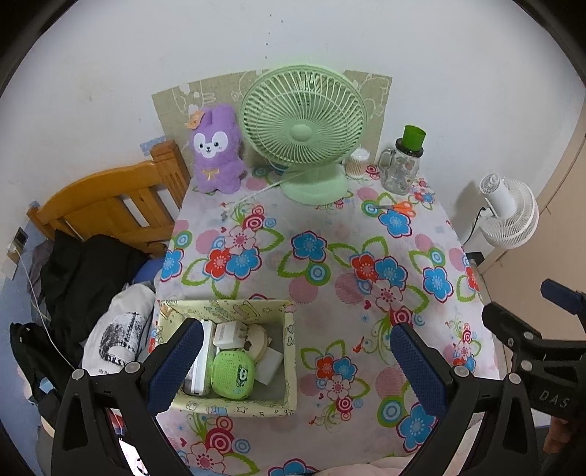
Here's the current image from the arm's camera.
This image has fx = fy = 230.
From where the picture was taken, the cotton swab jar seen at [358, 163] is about 539 millimeters away.
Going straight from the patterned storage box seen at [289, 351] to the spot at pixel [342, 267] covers 220 millimeters.
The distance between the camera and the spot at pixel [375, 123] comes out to 512 millimeters.
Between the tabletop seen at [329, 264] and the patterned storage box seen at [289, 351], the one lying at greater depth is the tabletop.
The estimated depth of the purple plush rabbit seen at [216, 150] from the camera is 465 millimeters.
